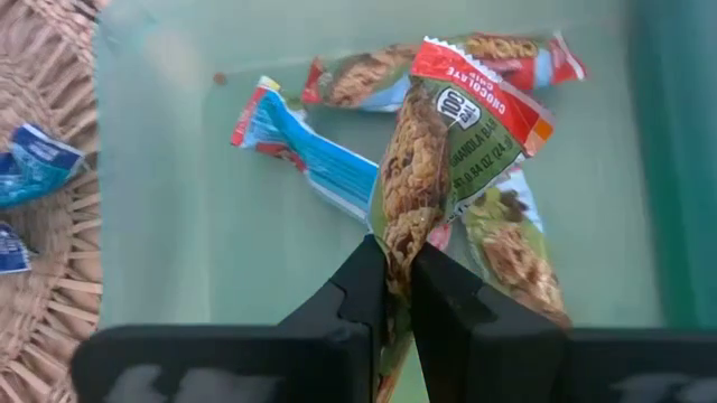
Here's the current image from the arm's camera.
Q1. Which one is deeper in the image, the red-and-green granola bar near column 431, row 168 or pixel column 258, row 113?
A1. pixel column 258, row 113

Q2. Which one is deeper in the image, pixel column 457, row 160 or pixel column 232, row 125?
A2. pixel column 232, row 125

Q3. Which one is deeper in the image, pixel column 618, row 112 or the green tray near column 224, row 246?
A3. the green tray near column 224, row 246

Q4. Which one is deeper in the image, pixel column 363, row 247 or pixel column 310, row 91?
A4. pixel column 310, row 91

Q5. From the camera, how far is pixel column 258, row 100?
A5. approx. 0.183 m

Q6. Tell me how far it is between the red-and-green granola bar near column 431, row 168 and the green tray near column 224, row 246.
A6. approx. 0.154 m

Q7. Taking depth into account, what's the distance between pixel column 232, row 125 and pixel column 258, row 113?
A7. approx. 0.040 m

